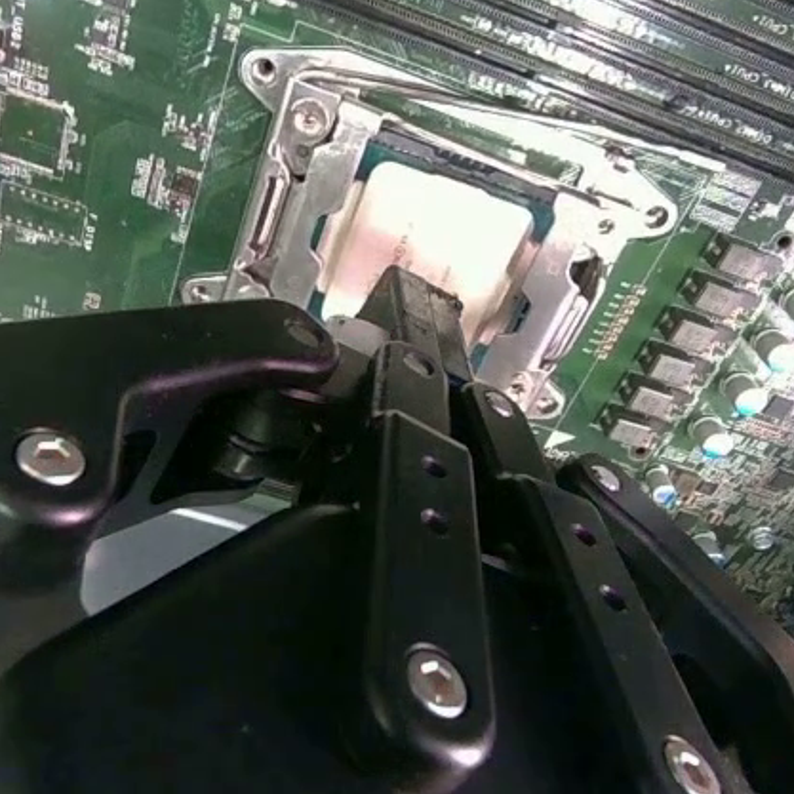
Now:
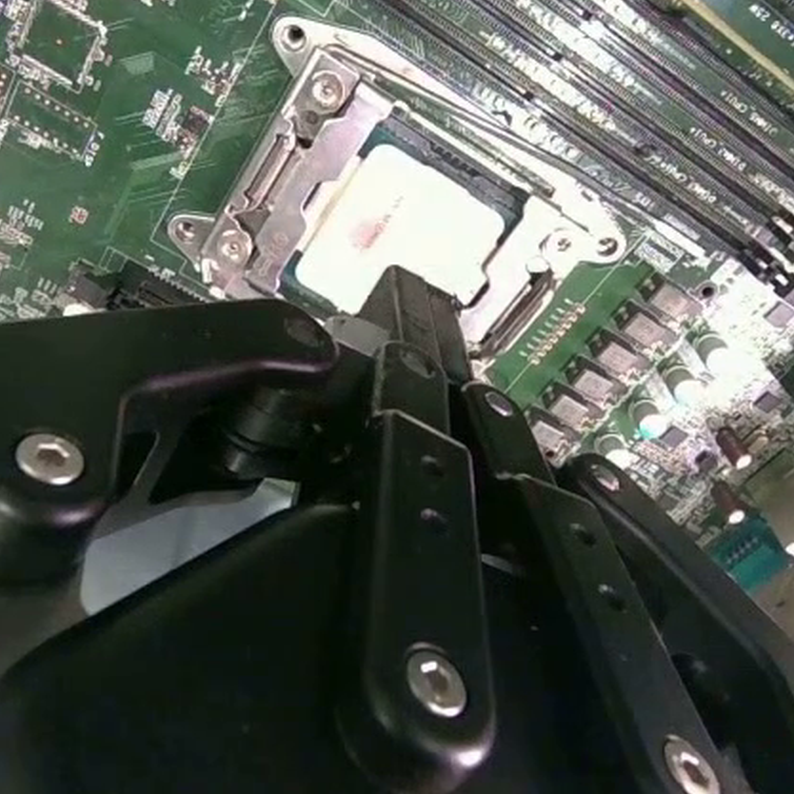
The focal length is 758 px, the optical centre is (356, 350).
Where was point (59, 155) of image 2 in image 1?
[58, 245]
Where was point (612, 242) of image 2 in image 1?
[661, 211]
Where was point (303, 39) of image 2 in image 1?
[274, 70]
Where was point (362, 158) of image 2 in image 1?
[364, 182]
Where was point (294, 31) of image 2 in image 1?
[263, 65]
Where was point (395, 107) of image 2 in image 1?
[385, 120]
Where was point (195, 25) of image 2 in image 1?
[160, 83]
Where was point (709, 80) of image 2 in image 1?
[734, 8]
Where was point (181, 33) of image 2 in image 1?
[149, 94]
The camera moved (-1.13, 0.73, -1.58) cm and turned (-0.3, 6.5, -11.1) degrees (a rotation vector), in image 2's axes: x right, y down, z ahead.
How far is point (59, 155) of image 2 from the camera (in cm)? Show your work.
Match in image 1: (58, 245)
Lens distortion: small
With the camera's turn undone = (58, 245) rotated by (0.3, -6.5, 11.1) degrees = (-18, 168)
Parallax in x = -18 - 59 = -77 px
Pixels from centre = -18 - 356 = -374 px
Depth = (focal length × move right - pixels from centre × move ahead) / parallax = (758 × (-1.13) - (-374) × (-1.58)) / (-77) = (-856.54 - 590.92) / (-77) = -1447.46 / (-77) = 18.8 cm
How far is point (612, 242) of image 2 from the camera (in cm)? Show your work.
Match in image 1: (661, 211)
Lens distortion: small
With the camera's turn undone = (661, 211) rotated by (0.3, -6.5, 11.1) degrees = (586, 263)
Parallax in x = 586 - 612 = -26 px
Pixels from centre = 586 - 356 = 230 px
Depth = (focal length × move right - pixels from centre × move ahead) / parallax = (758 × (-1.13) - 230 × (-1.58)) / (-26) = (-856.54 - (-363.4)) / (-26) = -493.14 / (-26) = 19.0 cm
